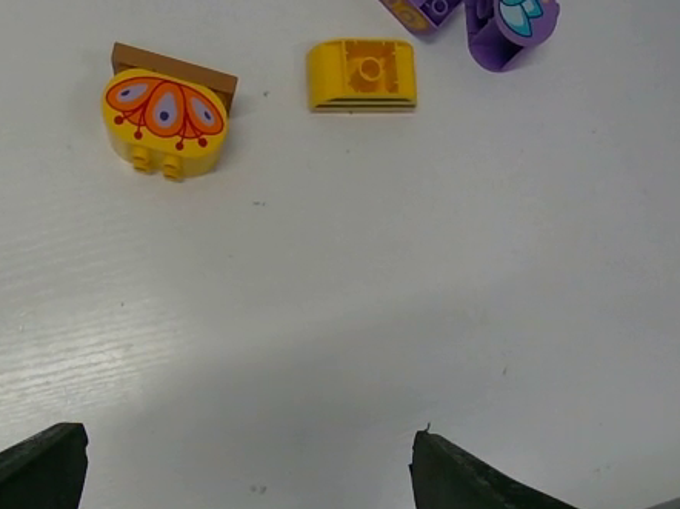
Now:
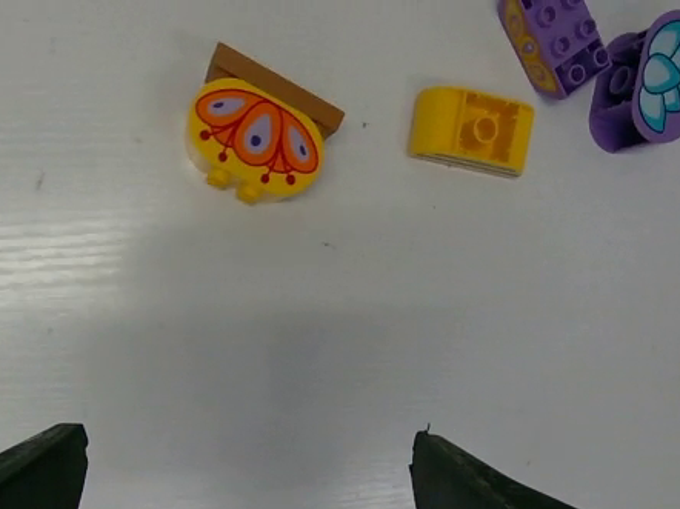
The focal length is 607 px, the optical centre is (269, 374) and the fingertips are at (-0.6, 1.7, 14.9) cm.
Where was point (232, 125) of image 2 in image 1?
[140, 107]
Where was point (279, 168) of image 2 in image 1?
[190, 134]
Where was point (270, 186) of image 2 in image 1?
[186, 152]
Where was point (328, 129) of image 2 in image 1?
[227, 95]
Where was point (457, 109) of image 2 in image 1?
[340, 57]
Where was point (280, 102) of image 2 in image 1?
[179, 79]
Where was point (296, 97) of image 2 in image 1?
[191, 73]
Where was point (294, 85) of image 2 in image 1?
[187, 63]
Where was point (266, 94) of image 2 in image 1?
[165, 76]
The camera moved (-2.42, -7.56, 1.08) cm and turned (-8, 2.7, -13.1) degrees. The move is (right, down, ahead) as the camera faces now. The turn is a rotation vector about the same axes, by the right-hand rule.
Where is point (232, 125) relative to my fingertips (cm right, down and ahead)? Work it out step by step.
Match in image 1: (140, 107)
Lens distortion: small
Corrected for the turn = (140, 107) rotated by (8, -2.7, 13.1) degrees = (179, -33)
Shift in y = -33 − 125 = -158 px
Pixels from centre = -33 − 374 = -407 px
Depth = (focal length × move down − pixels from centre × move ahead) ÷ shift = (607 × (-7.56) − (-407) × 1.08) ÷ (-158) = (-4588.92 − (-439.56)) ÷ (-158) = -4149.36 ÷ (-158) = 26.3 cm
Right of the camera = (x − centre x) × depth ÷ focal length = (232 − 269) × 26.3 ÷ 607 = -1.6 cm
Down from the camera = (y − centre y) × depth ÷ focal length = (125 − 374) × 26.3 ÷ 607 = -10.8 cm
From the fingertips = (right, down, depth) − fingertips = (-1.6, -10.8, 26.3) − (-0.6, 1.7, 14.9) = (-1.0, -12.5, 11.4) cm
Is that point where the fingertips would close? no
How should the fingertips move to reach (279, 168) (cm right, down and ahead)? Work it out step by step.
Match in image 1: (190, 134)
Lens distortion: small
Corrected for the turn = (190, 134) rotated by (8, -2.7, 13.1) degrees = (225, 12)
Shift in y = 12 − 168 = -156 px
Pixels from centre = 12 − 374 = -362 px
Depth = (focal length × move down − pixels from centre × move ahead) ÷ shift = (607 × (-7.56) − (-362) × 1.08) ÷ (-156) = (-4588.92 − (-390.96)) ÷ (-156) = -4197.96 ÷ (-156) = 26.9 cm
Right of the camera = (x − centre x) × depth ÷ focal length = (279 − 269) × 26.9 ÷ 607 = 0.4 cm
Down from the camera = (y − centre y) × depth ÷ focal length = (168 − 374) × 26.9 ÷ 607 = -9.1 cm
From the fingertips = (right, down, depth) − fingertips = (0.4, -9.1, 26.9) − (-0.6, 1.7, 14.9) = (1.0, -10.8, 12.0) cm
Is that point where the fingertips would close? no
